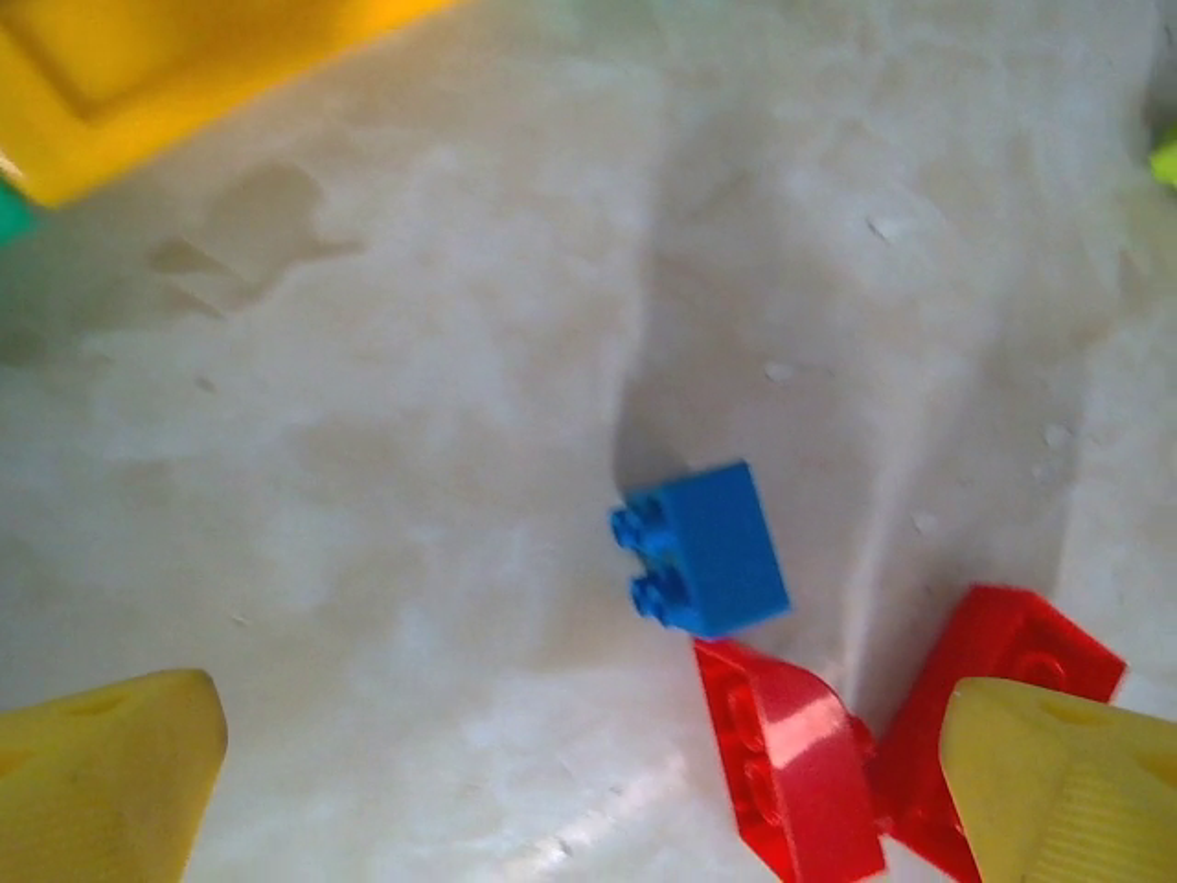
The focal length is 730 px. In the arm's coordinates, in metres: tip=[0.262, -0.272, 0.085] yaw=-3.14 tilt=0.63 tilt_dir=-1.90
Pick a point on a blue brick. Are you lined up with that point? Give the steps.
Blue brick: at (705, 547)
Where the gripper would land if lowered vertically: (508, 641)
Offset right in the picture ≈ 0.033 m
Offset up in the picture ≈ 0.022 m
Picture right, in the arm's axes = (cos(yaw), sin(yaw)) = (cos(-3.14), sin(-3.14)) = (-1.000, -0.002)
Picture up, in the arm's axes = (-sin(yaw), cos(yaw)) = (0.002, -1.000)
Move = offset right × picture right + offset up × picture up = 0.033 × (-1.000, -0.002) + 0.022 × (0.002, -1.000) = (-0.033, -0.022) m
New position = tip + move = (0.262, -0.272) + (-0.033, -0.022) = (0.229, -0.294) m
Distance to move = √((-0.033)² + (-0.022)²) = 0.040 m
Lined up (within 0.02 m)? 0.040 ≥ 0.02, so no
